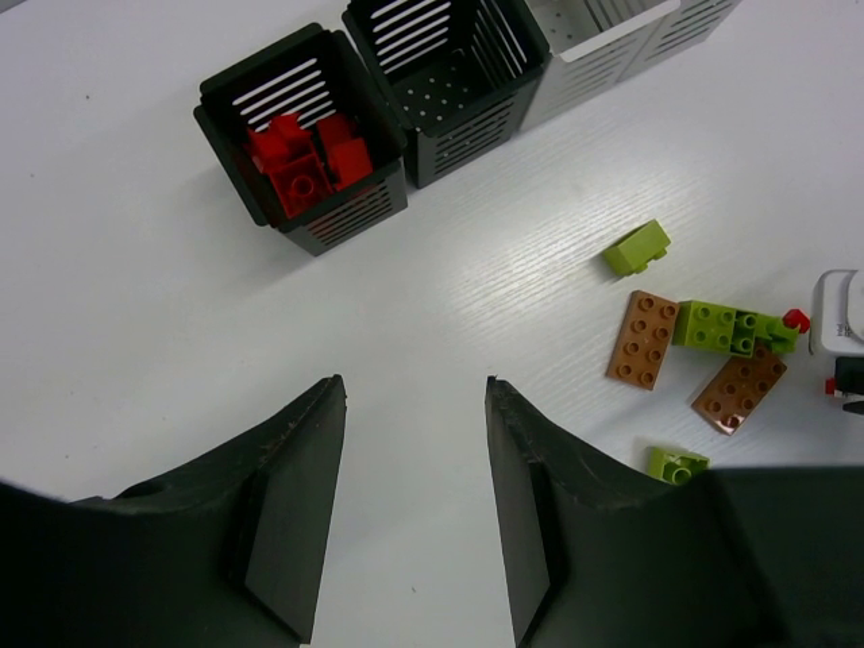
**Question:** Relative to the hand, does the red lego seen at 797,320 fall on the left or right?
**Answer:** Right.

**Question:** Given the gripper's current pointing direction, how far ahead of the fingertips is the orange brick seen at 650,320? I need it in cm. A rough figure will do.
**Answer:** ~15 centimeters.

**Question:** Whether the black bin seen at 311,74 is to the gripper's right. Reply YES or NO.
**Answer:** NO.

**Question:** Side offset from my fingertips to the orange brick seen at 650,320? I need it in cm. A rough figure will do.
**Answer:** Right by 15 centimeters.

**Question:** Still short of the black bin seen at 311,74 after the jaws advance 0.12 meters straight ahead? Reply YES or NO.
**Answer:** YES.

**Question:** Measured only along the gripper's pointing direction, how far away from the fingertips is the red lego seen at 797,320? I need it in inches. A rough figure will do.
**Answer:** ~6 inches.

